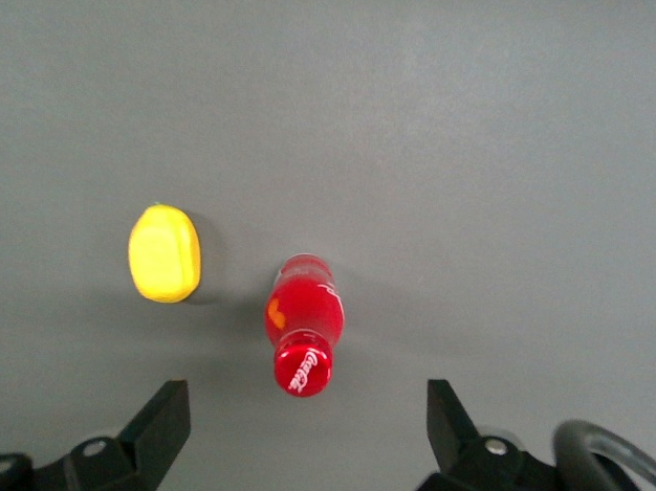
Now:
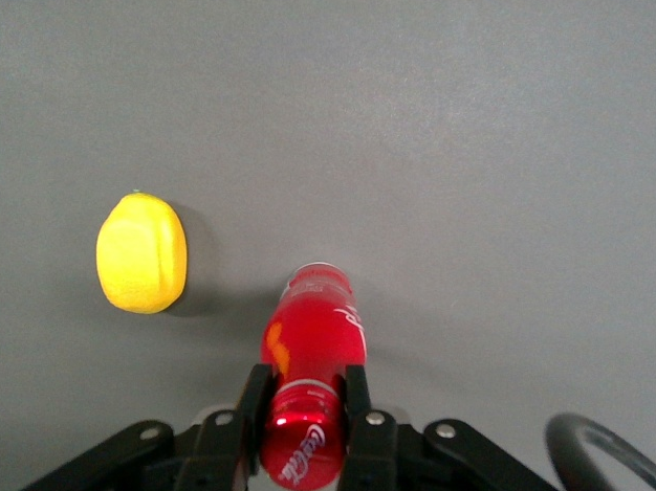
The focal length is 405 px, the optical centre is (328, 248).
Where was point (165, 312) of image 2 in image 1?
[185, 301]
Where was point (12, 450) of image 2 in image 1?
[61, 425]
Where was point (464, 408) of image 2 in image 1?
[434, 365]
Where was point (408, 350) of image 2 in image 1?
[385, 320]
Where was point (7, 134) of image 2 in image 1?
[43, 161]
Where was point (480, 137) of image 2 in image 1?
[433, 144]
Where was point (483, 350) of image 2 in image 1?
[446, 316]
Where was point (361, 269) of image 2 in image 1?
[343, 256]
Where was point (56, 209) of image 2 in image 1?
[87, 222]
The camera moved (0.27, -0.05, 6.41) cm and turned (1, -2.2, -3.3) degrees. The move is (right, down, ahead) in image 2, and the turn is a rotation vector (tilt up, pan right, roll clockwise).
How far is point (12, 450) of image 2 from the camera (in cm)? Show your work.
Same point in image 1: (61, 425)
Lens distortion: small
With the camera's turn undone = (61, 425) rotated by (-1, 2.2, 3.3) degrees = (71, 414)
Disparity in x = 71 − 12 = 59 px
Pixels from centre = 71 − 328 = -257 px
Depth = (focal length × move right − pixels from centre × move ahead) / disparity = (405 × 0.27 − (-257) × 6.41) / 59 = (109.35 − (-1647.37)) / 59 = 1756.72 / 59 = 29.8 cm
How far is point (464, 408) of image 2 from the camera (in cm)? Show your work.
Same point in image 1: (434, 365)
Lens distortion: small
With the camera's turn undone = (434, 365) rotated by (-1, 2.2, 3.3) degrees = (444, 380)
Disparity in y = 380 − 408 = -28 px
Pixels from centre = 380 − 248 = 132 px
Depth = (focal length × move down − pixels from centre × move ahead) / disparity = (405 × (-0.05) − 132 × 6.41) / (-28) = (-20.25 − 846.12) / (-28) = -866.37 / (-28) = 30.9 cm
